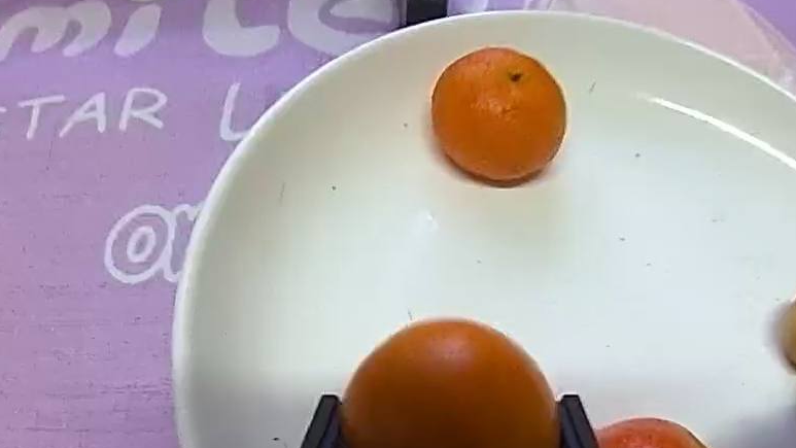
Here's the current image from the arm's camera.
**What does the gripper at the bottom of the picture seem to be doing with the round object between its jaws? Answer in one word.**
Grasping

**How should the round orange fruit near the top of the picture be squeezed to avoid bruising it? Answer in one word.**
Gently

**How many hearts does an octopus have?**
Three hearts

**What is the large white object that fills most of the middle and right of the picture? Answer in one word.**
Plate

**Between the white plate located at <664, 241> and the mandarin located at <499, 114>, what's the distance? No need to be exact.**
about 7 cm

